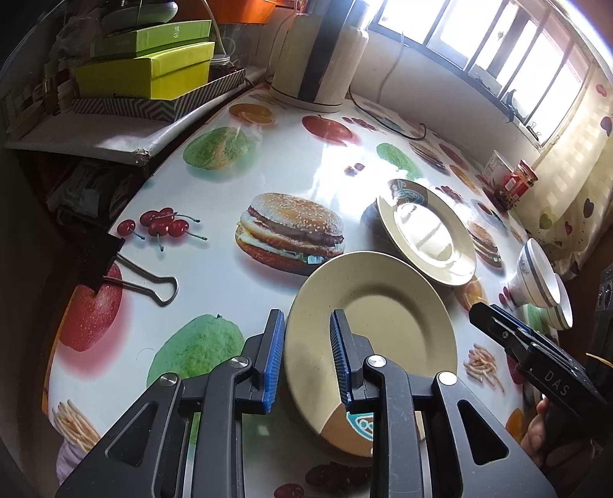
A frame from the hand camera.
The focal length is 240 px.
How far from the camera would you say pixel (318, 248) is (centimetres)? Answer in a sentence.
Pixel (318, 248) is at a depth of 20.2 centimetres.
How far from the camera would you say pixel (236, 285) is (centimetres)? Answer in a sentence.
Pixel (236, 285) is at a depth of 16.6 centimetres.
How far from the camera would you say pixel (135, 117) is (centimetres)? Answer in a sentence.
Pixel (135, 117) is at a depth of 24.7 centimetres.
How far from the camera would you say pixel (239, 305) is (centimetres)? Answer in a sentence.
Pixel (239, 305) is at a depth of 15.9 centimetres.
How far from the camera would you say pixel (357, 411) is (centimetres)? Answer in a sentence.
Pixel (357, 411) is at a depth of 6.5 centimetres.
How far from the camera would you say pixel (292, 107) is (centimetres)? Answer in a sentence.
Pixel (292, 107) is at a depth of 34.5 centimetres.
